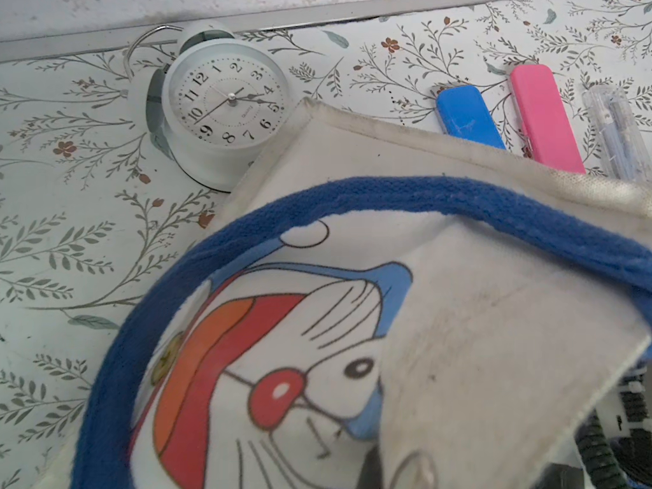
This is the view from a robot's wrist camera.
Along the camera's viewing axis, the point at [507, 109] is 423 millimeters out.
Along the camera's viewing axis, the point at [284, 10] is 453 millimeters out.
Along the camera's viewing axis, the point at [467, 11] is 459 millimeters out.
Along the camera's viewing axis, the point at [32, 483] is 324 millimeters out.
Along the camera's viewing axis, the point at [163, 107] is 349 millimeters out.
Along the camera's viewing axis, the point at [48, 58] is 421 millimeters out.
